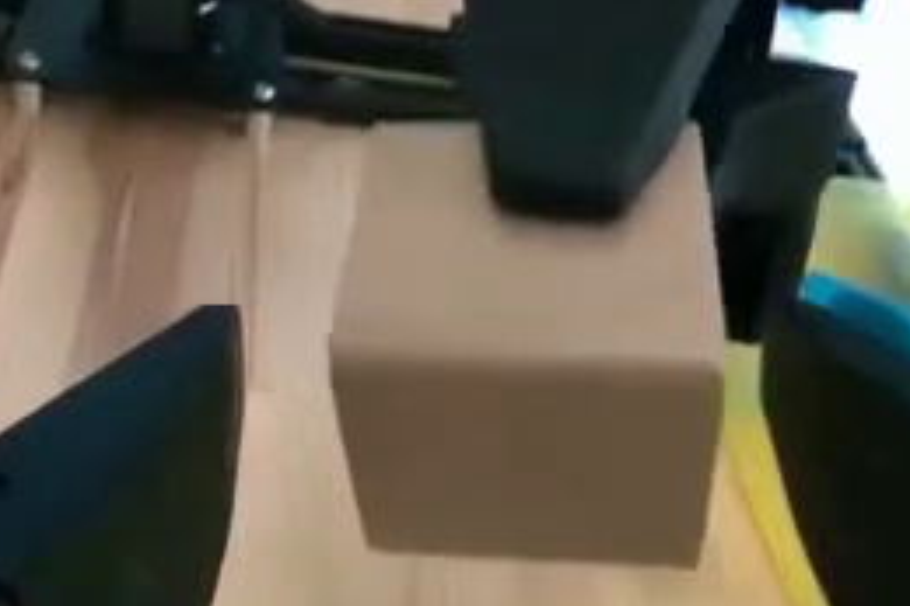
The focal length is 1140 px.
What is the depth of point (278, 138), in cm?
54.7
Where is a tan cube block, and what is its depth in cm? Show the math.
Pixel: (523, 348)
Edges: (330, 341), (722, 347)
Span in pixels = sqrt((722 - 330)^2 + (347 - 341)^2) = 392 px
Physical span: about 3.1 cm
Depth = focal length * physical span / span in pixels = 1140 * 3.1 / 392 = 9.0 cm
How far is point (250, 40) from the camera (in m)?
0.558
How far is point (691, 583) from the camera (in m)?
0.401
